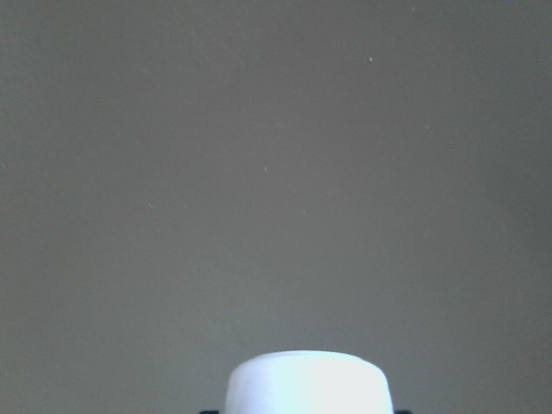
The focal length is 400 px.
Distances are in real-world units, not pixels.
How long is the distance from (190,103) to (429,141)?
164mm

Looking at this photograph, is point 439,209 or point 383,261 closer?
point 439,209

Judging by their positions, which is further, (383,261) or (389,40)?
(383,261)

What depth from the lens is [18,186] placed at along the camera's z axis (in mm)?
307

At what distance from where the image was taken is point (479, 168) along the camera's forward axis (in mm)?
276

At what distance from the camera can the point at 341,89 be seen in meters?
0.261

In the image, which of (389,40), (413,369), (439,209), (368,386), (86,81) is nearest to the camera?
(368,386)

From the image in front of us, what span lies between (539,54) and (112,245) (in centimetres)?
32.7

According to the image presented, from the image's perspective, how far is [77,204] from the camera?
31.0 centimetres

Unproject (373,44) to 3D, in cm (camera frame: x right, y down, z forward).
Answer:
(6.0, -10.2, 24.8)

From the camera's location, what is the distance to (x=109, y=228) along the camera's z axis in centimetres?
31.6

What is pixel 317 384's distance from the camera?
0.444 feet

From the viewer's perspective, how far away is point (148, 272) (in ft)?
1.085

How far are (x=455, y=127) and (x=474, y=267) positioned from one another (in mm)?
113

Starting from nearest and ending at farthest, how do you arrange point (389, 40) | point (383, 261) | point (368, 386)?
point (368, 386) < point (389, 40) < point (383, 261)

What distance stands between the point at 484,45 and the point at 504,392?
0.972 feet

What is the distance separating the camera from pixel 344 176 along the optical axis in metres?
0.285

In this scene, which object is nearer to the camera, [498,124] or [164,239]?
[498,124]

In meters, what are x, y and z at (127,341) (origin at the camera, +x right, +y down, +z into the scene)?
(-0.135, 0.120, 0.364)

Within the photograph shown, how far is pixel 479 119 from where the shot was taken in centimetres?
26.2

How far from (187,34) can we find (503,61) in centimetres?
19.7

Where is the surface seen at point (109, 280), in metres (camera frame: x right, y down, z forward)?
(-0.140, 0.060, 0.337)

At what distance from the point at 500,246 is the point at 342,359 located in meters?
0.210
